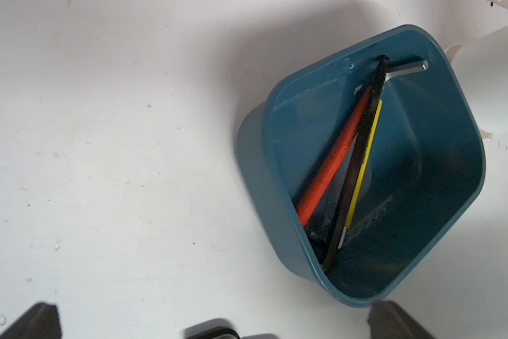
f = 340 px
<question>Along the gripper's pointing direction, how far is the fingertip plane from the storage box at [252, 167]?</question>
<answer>0.153 meters.</answer>
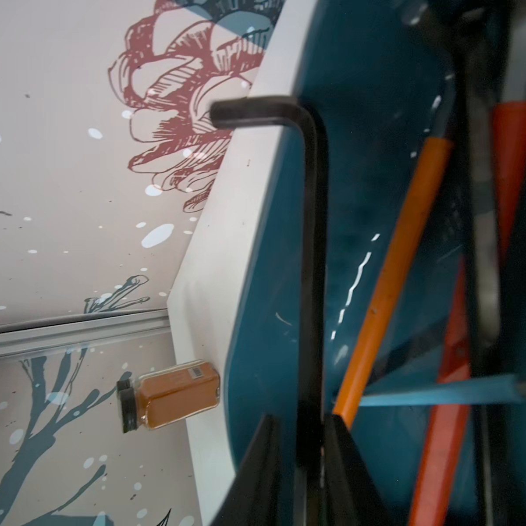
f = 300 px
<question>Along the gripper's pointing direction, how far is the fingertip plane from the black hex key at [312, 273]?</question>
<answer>0.019 meters.</answer>
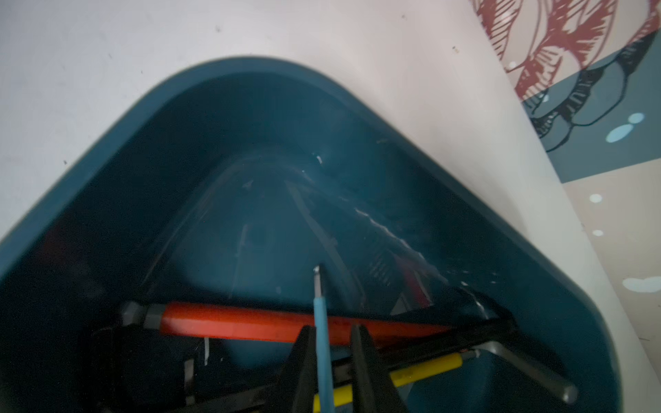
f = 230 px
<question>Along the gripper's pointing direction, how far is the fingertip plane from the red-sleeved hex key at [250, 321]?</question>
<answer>0.016 meters.</answer>
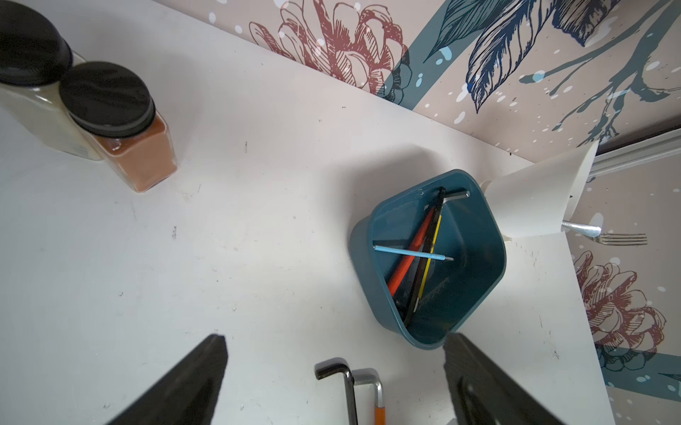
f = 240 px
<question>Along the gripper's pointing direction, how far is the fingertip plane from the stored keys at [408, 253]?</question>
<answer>0.212 meters.</answer>
